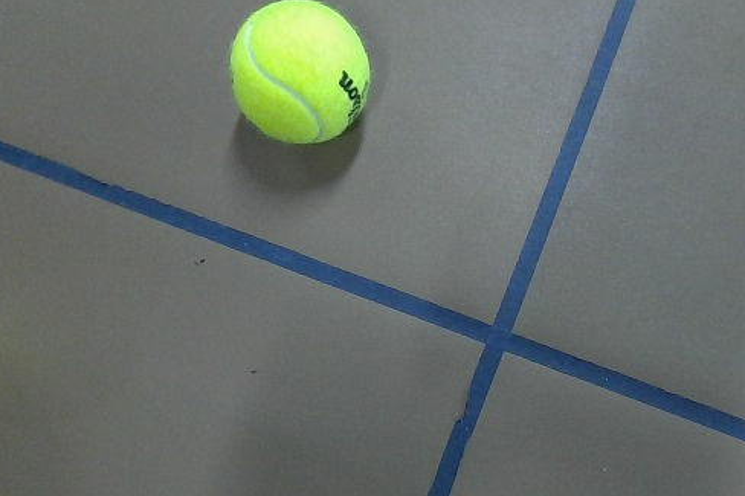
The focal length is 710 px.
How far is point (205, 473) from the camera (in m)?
0.347
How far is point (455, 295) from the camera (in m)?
0.364
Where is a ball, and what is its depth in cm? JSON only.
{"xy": [298, 61], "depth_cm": 31.9}
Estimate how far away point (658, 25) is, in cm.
39.2
